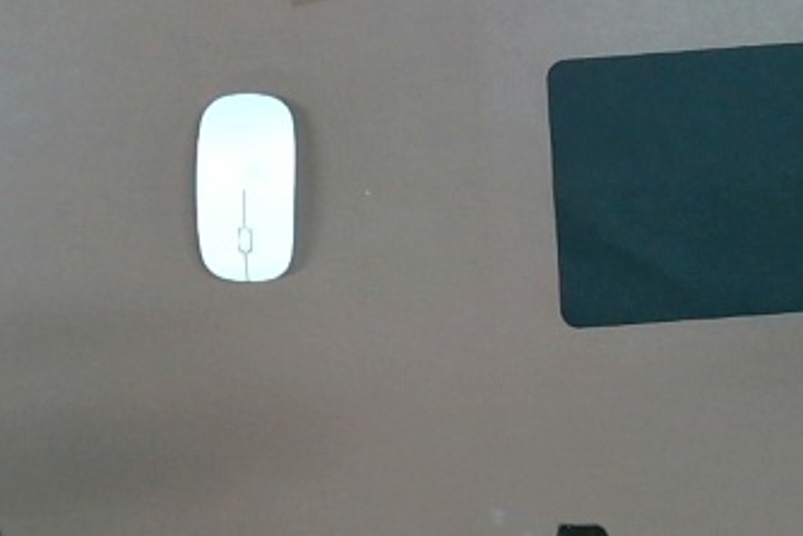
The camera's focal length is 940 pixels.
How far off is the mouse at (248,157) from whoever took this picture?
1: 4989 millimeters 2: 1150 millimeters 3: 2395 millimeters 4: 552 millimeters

4

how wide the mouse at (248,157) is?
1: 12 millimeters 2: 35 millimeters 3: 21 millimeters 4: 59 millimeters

4

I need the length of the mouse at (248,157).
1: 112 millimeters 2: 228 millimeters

1

